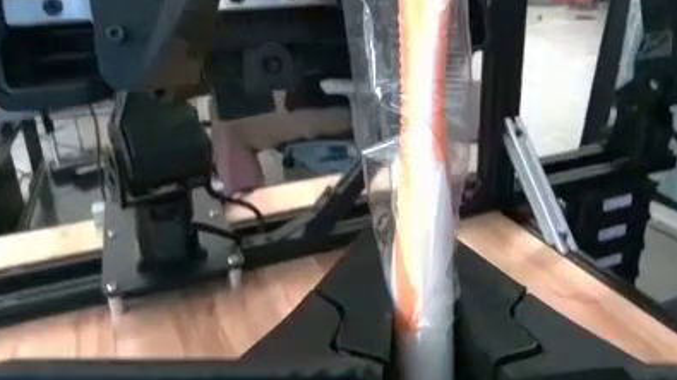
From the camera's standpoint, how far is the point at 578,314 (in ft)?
1.539

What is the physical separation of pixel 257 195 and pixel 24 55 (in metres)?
0.506

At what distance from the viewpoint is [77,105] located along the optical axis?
0.186 meters

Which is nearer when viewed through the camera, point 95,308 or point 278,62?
point 278,62

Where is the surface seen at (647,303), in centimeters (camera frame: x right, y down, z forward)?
(26.7, 9.8, 47.6)

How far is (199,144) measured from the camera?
492 mm

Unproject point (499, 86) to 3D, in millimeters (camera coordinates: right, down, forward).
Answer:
(174, -112, 591)

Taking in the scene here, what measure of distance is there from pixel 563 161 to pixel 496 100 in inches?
7.27

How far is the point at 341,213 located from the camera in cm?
57.7

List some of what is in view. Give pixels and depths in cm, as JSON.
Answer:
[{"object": "wrapped orange toothbrush", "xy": [422, 139], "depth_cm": 8.0}]

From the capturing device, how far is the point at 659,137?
0.702m

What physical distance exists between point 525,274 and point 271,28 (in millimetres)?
402

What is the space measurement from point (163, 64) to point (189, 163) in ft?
1.074

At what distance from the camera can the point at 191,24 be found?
0.159 meters

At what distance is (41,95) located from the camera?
0.179 m

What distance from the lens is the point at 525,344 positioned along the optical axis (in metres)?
0.062

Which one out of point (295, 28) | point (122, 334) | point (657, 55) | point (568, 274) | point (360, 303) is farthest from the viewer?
point (657, 55)

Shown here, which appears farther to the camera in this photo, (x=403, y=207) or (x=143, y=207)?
(x=143, y=207)
